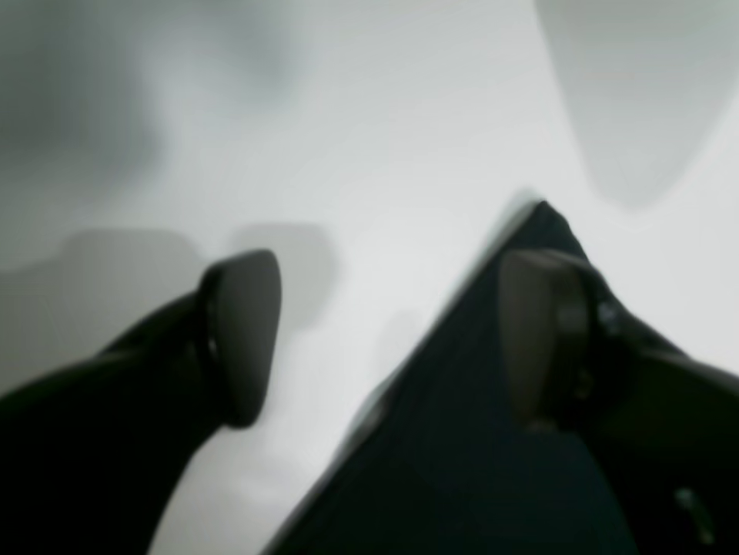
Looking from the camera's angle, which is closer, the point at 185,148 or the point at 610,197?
the point at 185,148

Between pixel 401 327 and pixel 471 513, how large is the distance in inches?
3.57

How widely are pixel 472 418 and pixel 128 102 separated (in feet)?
0.611

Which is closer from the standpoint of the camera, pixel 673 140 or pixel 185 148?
pixel 185 148

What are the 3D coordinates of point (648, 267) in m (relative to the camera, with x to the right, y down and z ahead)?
(0.167, -0.006, 0.239)

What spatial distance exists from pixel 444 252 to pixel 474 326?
4.0 cm

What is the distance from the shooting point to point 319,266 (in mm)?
179

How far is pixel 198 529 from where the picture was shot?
167 millimetres

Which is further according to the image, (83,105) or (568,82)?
(568,82)

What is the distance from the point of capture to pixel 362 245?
0.604ft

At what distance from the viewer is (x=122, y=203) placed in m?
0.156

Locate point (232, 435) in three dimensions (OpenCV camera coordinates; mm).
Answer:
(-54, 63, 170)

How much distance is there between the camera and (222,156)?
0.544 feet

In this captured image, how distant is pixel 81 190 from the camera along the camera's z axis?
0.499 feet

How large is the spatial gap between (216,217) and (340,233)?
0.161 ft

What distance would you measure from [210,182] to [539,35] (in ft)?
0.585

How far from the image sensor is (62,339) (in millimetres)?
152

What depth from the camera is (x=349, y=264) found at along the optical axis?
18.3cm

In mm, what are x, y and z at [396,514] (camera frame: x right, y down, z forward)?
(12, 107, 188)

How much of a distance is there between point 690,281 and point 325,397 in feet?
0.782

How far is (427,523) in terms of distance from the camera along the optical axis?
183mm
